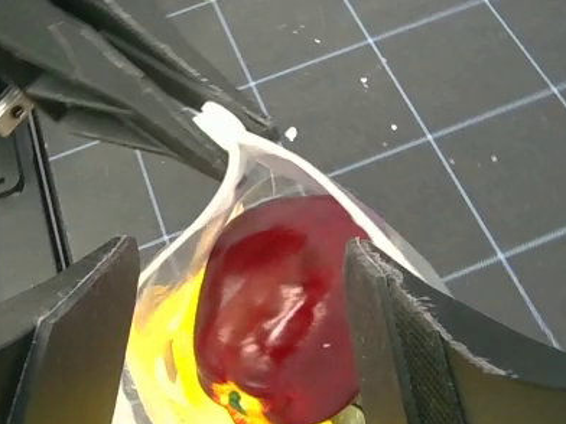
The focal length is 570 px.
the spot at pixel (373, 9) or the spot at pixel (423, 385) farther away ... spot at pixel (373, 9)
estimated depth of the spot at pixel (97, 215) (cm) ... 43.2
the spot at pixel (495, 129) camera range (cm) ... 43.9
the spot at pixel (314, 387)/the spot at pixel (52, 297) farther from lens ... spot at pixel (314, 387)
